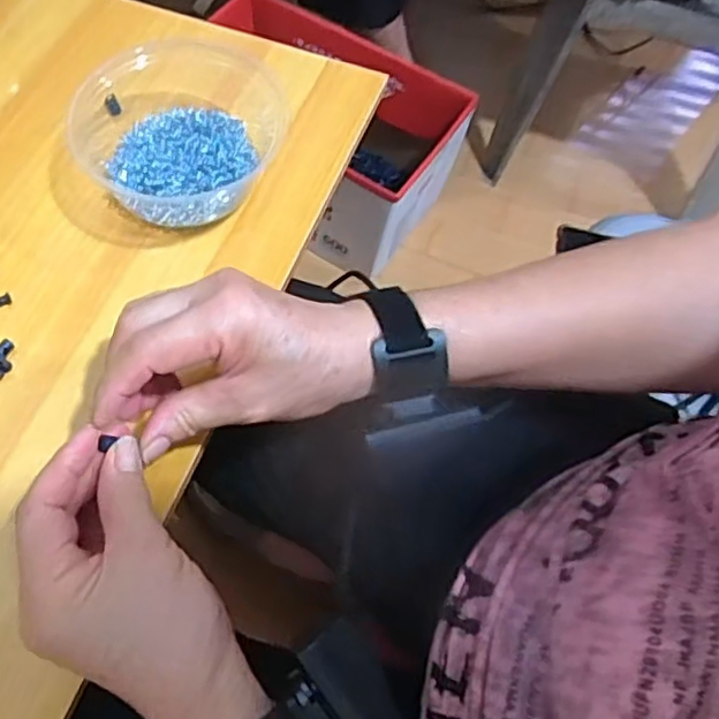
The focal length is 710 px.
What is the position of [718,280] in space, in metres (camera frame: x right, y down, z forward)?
(0.161, -0.039, 0.377)

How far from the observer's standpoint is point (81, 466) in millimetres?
312

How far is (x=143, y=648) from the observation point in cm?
27.9

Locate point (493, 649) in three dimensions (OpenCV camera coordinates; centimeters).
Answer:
(5.8, 13.7, 37.3)

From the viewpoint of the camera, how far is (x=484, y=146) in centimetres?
119.6

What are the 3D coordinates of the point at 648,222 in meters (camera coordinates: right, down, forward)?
(0.273, -0.140, 0.779)

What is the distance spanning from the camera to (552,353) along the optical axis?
38.3cm

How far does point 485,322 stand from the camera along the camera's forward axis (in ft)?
1.237

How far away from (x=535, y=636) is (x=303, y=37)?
0.885 meters

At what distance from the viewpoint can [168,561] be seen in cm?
30.2

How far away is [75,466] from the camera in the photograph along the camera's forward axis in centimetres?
30.8

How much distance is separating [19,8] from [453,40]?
943mm

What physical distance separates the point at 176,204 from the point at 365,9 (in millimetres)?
673

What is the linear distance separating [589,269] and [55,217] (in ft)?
1.054

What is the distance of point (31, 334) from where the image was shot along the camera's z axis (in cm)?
40.3

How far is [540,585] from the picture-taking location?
1.267 feet

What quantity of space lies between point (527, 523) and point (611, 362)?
0.096 m
